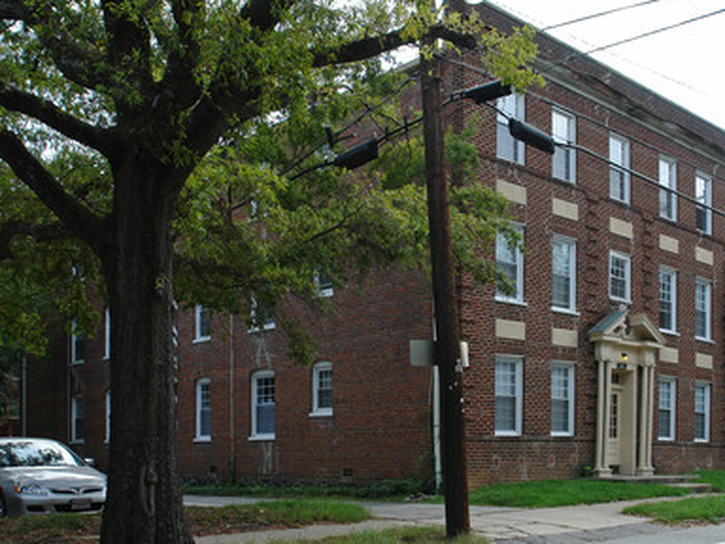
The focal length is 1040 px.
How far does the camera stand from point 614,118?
85.9ft

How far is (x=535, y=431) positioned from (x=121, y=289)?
13.6 metres

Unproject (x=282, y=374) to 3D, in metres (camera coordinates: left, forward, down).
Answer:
(1.94, 25.84, 2.51)

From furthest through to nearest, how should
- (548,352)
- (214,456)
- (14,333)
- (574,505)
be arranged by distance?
1. (214,456)
2. (548,352)
3. (574,505)
4. (14,333)

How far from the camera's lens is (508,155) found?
23.2 m

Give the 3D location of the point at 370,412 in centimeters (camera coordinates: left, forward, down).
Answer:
(-20, 2280, 305)

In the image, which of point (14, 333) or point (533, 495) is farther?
point (533, 495)

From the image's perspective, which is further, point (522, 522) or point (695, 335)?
point (695, 335)

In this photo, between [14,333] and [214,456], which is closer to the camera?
[14,333]

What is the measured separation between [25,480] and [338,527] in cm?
502

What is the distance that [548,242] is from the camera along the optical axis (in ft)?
78.3

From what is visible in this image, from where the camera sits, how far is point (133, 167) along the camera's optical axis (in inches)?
452

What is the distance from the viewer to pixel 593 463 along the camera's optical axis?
24455mm

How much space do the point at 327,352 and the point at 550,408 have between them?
17.2 ft

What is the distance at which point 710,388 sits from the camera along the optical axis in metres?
29.4

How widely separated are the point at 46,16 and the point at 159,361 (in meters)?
3.82

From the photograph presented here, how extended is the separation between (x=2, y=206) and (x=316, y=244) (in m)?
4.33

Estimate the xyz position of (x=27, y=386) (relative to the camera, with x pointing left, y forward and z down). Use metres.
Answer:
(11.93, 38.74, 4.08)

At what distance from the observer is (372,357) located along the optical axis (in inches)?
903

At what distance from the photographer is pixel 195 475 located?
28.6 m

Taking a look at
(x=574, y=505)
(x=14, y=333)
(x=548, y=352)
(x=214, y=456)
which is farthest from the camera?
(x=214, y=456)

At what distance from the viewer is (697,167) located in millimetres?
28907

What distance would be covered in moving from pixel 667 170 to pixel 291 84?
783 inches
